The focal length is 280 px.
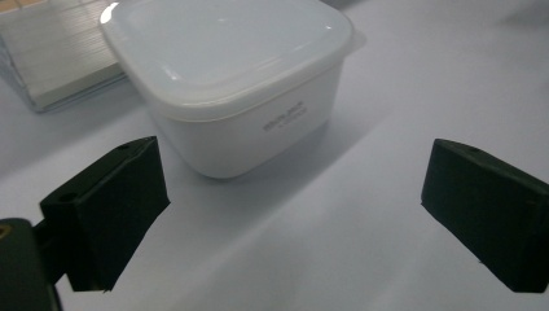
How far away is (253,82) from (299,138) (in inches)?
2.53

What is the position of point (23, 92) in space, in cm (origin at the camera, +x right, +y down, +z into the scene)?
(-17.8, -4.5, 19.8)

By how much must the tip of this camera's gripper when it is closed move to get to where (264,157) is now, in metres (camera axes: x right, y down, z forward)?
(-0.016, -0.001, 0.057)

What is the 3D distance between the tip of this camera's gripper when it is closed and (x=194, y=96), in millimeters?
53

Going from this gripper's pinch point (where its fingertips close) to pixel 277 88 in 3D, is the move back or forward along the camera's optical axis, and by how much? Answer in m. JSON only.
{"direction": "forward", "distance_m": 0.021}

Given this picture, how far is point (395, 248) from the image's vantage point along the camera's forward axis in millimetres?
138

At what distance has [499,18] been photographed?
0.270 meters

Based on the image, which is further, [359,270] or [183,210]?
[183,210]

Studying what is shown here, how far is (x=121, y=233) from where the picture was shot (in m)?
0.075

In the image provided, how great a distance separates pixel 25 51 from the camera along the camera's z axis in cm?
22.7

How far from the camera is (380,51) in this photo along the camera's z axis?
24.2 centimetres

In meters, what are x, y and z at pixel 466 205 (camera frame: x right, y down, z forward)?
(0.050, 0.013, 0.073)

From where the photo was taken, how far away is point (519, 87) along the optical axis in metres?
0.209

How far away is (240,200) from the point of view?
157 millimetres

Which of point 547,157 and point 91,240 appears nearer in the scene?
point 91,240

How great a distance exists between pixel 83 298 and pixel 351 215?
0.430 ft

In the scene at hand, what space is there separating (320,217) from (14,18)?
1.081 ft

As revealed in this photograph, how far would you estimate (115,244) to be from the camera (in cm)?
7.2

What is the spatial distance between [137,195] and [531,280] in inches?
3.87

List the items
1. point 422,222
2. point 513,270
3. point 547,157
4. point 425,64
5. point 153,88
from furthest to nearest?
1. point 425,64
2. point 547,157
3. point 422,222
4. point 153,88
5. point 513,270

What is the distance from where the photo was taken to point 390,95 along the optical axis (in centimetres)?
20.7

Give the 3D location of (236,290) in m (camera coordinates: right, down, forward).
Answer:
(-0.017, 0.061, 0.127)

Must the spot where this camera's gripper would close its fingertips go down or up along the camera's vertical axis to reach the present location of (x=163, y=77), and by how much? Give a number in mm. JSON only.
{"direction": "up", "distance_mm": 38}

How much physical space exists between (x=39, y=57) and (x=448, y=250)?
31.0cm

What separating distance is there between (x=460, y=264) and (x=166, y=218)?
0.487ft

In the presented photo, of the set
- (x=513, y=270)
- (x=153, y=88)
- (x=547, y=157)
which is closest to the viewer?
(x=513, y=270)

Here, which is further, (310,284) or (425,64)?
(425,64)
